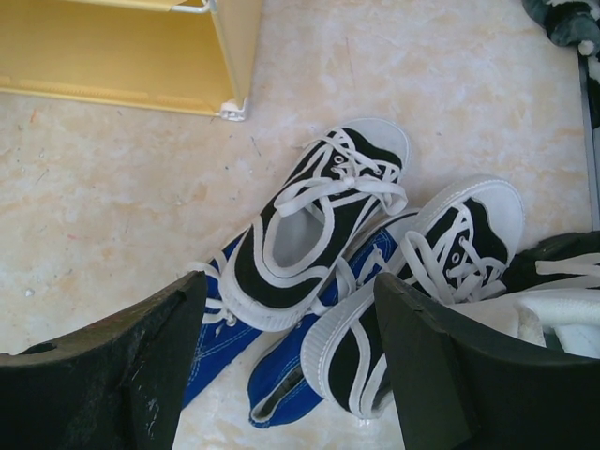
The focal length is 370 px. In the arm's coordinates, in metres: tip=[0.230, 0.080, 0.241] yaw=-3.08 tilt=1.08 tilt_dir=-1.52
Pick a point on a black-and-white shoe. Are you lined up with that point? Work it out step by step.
Black-and-white shoe: at (344, 178)
Spot straight below the gripper: (289, 287)
Gap right in the picture: about 0.044 m
Gap up in the picture: about 0.088 m
Picture right, in the arm's axes = (cos(yaw), sin(yaw)) = (cos(-3.08), sin(-3.08)) = (-0.998, -0.062)
Picture up, in the arm's axes = (-sin(yaw), cos(yaw)) = (0.062, -0.998)
Move = gap right * picture right + gap up * picture up = 0.044 * (-0.998, -0.062) + 0.088 * (0.062, -0.998) = (-0.038, -0.091) m
New position = tip + move = (0.230, 0.080) + (-0.038, -0.091) = (0.192, -0.011) m
Length of the move = sqrt((-0.038)^2 + (-0.091)^2) = 0.099 m
Lined up (within 0.02 m)? 0.099 >= 0.02, so no
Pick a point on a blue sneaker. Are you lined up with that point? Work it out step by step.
Blue sneaker: at (282, 397)
Spot straight below the gripper: (289, 287)
Gap right in the picture: about -0.004 m
Gap up in the picture: about -0.086 m
Picture right, in the arm's axes = (cos(yaw), sin(yaw)) = (cos(-3.08), sin(-3.08)) = (-0.998, -0.062)
Picture up, in the arm's axes = (-sin(yaw), cos(yaw)) = (0.062, -0.998)
Move = gap right * picture right + gap up * picture up = -0.004 * (-0.998, -0.062) + (-0.086) * (0.062, -0.998) = (-0.001, 0.086) m
New position = tip + move = (0.230, 0.080) + (-0.001, 0.086) = (0.229, 0.166) m
Length of the move = sqrt((-0.001)^2 + 0.086^2) = 0.086 m
Lined up (within 0.02 m)? 0.086 >= 0.02, so no
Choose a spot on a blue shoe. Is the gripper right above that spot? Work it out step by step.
Blue shoe: at (226, 337)
Spot straight below the gripper: (289, 287)
Gap right in the picture: about -0.051 m
Gap up in the picture: about -0.038 m
Picture right, in the arm's axes = (cos(yaw), sin(yaw)) = (cos(-3.08), sin(-3.08)) = (-0.998, -0.062)
Picture up, in the arm's axes = (-sin(yaw), cos(yaw)) = (0.062, -0.998)
Move = gap right * picture right + gap up * picture up = -0.051 * (-0.998, -0.062) + (-0.038) * (0.062, -0.998) = (0.049, 0.041) m
New position = tip + move = (0.230, 0.080) + (0.049, 0.041) = (0.279, 0.121) m
Length of the move = sqrt(0.049^2 + 0.041^2) = 0.064 m
Lined up (within 0.02 m)? 0.064 >= 0.02, so no
